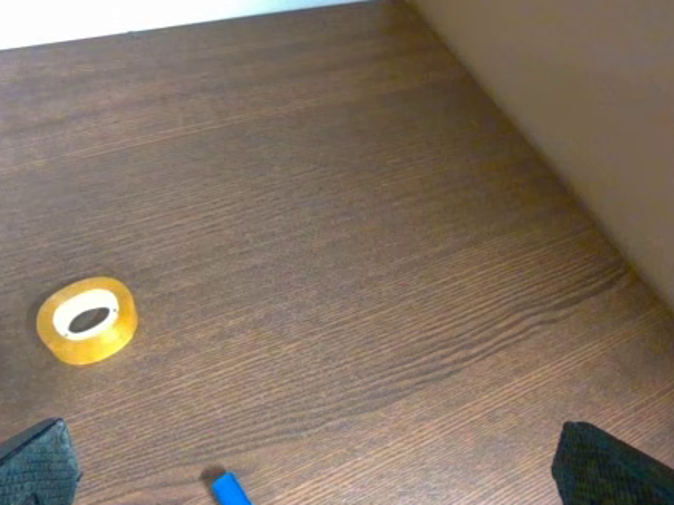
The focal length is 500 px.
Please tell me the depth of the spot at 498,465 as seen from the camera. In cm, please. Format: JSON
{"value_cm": 33.3}
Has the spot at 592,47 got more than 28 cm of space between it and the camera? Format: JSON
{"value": true}
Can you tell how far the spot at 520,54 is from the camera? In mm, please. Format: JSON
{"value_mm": 504}
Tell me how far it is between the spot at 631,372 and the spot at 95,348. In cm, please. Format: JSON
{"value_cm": 39.1}
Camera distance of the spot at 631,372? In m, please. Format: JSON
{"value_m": 0.393}
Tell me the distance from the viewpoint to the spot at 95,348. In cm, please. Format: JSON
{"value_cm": 30.8}
